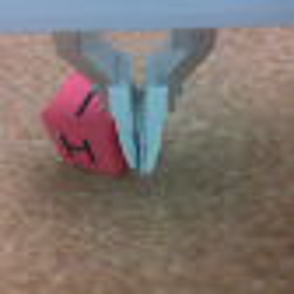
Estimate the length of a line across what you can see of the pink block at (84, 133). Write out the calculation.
Physical size ≈ 5.2 cm
Edge pixels: (57, 91), (110, 173)
Size in pixels = √((110 - 57)² + (173 - 91)²) = 98 px
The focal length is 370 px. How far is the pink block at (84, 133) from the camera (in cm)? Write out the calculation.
Depth = focal length × physical size / size in pixels = 370 × 5.2 / 98 = 19.6 cm
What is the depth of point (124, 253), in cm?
17.0
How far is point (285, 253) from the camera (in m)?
0.163
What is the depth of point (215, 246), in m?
0.168
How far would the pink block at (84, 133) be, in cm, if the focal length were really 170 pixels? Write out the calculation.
Depth = focal length × physical size / size in pixels = 170 × 5.2 / 98 = 9.0 cm
